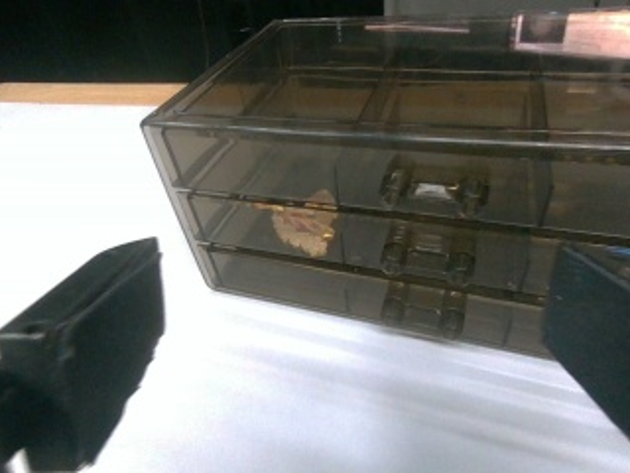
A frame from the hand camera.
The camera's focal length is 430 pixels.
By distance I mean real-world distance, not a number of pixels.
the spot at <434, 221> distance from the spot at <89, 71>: 1655 mm
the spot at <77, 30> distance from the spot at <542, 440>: 1676 mm
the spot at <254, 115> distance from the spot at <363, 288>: 115 mm
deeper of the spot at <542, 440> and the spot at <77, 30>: the spot at <77, 30>
